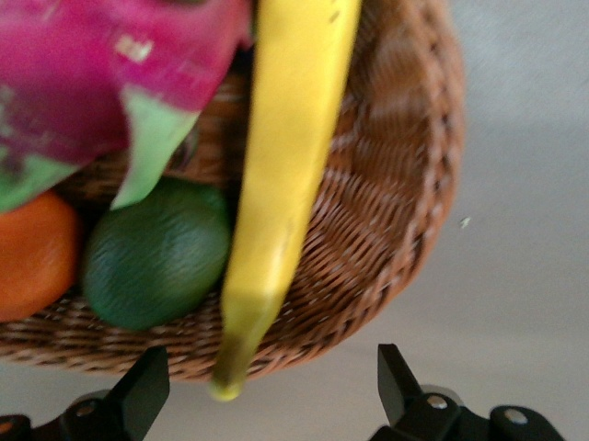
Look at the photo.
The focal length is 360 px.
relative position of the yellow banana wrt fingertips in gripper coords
0.014 meters right, 0.127 meters up and 0.026 meters back from the fingertips.
